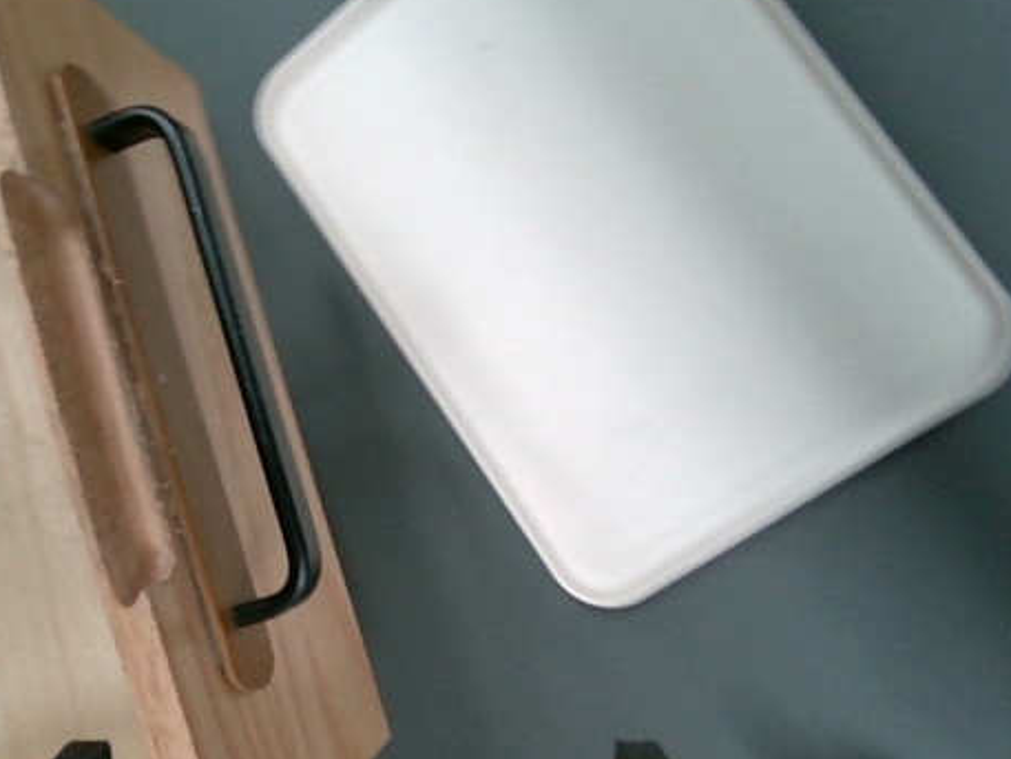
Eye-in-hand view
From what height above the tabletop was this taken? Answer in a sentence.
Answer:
It's 499 mm up.
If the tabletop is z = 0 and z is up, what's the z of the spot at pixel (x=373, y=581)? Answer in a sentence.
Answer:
Its height is 0 mm.
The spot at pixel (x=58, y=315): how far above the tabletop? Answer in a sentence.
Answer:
Its height is 290 mm.
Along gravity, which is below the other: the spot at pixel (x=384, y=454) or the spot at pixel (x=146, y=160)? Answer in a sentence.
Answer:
The spot at pixel (x=384, y=454) is lower.
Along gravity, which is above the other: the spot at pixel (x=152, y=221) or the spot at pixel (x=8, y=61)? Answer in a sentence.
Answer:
The spot at pixel (x=8, y=61) is higher.
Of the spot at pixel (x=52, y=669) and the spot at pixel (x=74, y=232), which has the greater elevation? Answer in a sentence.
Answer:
The spot at pixel (x=74, y=232) is higher.
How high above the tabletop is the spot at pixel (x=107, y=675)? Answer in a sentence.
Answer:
Its height is 208 mm.
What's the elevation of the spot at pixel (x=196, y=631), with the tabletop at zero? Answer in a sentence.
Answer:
It's 282 mm up.
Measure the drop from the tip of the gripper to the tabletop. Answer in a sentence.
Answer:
I'd estimate 356 mm.
